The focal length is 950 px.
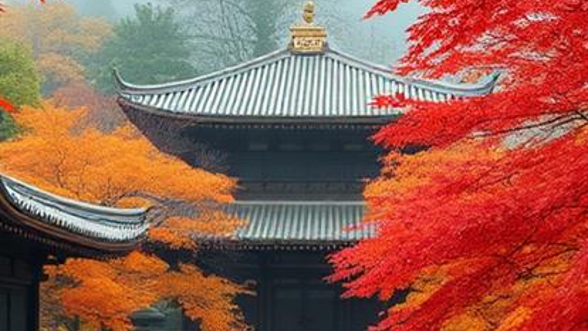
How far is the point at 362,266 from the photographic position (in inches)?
284

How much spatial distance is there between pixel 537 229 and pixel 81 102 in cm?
3815

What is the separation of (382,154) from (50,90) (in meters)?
24.3

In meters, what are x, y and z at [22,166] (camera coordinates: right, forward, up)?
(-5.94, 20.70, -0.04)

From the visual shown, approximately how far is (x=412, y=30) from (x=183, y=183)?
1685cm

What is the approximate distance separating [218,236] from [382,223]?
1686cm

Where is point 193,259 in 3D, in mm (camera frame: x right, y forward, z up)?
(-2915, 27400, -2737)

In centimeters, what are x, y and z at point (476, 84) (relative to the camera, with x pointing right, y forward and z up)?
(611, 3197, 268)

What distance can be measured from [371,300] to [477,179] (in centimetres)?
2347

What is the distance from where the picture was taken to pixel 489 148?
22.3ft

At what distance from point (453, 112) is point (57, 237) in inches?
433

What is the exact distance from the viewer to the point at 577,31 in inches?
210

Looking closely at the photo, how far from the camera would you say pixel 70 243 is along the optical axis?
631 inches

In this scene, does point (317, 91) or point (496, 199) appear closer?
point (496, 199)

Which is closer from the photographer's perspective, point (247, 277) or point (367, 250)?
point (367, 250)

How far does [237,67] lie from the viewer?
3360 cm

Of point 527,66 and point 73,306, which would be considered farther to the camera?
point 73,306

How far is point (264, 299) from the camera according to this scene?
28098 mm

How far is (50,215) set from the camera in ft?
49.6

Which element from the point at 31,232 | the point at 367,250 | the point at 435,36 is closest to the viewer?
the point at 435,36

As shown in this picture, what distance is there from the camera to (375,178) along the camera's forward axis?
2915 centimetres

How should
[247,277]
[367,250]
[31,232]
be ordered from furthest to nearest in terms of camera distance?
[247,277], [31,232], [367,250]

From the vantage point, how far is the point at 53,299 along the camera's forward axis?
20628 millimetres
